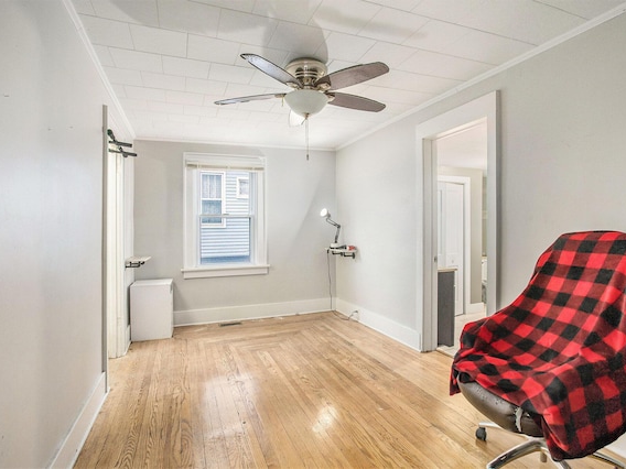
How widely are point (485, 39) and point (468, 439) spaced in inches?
92.3

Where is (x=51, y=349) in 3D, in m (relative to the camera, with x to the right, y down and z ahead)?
(-1.17, 0.52, 1.59)

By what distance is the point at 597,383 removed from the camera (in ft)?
4.43

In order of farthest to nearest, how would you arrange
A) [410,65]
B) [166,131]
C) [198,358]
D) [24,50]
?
1. [166,131]
2. [198,358]
3. [410,65]
4. [24,50]

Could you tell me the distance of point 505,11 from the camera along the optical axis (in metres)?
1.77

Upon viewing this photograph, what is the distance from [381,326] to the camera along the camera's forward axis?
396 cm

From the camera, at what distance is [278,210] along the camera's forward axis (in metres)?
4.83

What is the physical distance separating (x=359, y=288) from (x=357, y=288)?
0.19 feet

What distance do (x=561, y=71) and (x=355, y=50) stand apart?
1243mm

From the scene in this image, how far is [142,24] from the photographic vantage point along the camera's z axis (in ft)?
6.31

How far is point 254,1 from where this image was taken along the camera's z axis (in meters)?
1.72

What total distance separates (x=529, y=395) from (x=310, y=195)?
3873 millimetres

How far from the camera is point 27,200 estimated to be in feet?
4.44

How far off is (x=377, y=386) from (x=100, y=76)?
3.02 meters

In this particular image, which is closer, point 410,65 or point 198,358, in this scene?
point 410,65

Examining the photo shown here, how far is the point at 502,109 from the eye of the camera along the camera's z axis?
2.44 metres

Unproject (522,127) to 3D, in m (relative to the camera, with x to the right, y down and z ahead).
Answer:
(1.40, -0.72, 2.29)

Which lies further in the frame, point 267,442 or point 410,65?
point 410,65

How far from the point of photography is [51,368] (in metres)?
1.59

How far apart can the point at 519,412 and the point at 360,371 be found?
1605 mm

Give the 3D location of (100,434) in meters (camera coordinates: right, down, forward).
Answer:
(-1.26, 1.19, 2.10)

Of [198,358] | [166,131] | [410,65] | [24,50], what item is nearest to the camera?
[24,50]

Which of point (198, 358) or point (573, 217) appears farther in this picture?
point (198, 358)
